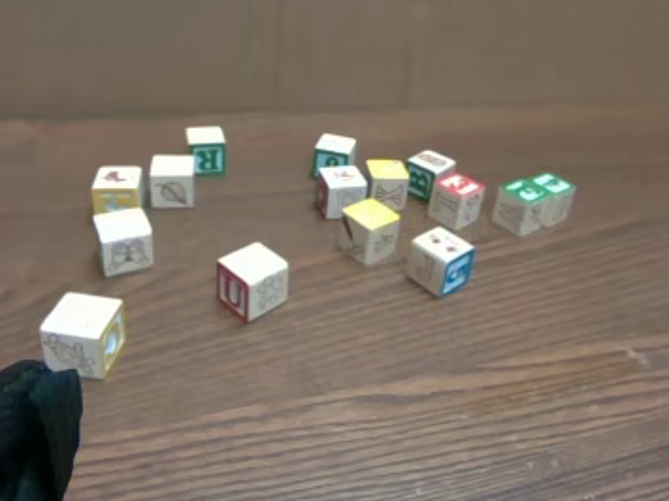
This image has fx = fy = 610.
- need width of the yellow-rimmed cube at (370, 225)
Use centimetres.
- Roughly 3.7 centimetres.
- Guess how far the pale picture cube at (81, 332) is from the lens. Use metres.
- The pale picture cube at (81, 332) sits about 0.297 metres away.
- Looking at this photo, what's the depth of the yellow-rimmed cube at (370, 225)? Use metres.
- It's 0.410 metres away.
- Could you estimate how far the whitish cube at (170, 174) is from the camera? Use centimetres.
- The camera is 44.4 centimetres from the whitish cube at (170, 174).
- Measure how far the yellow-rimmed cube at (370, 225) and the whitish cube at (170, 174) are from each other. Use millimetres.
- Best guess: 152 millimetres.
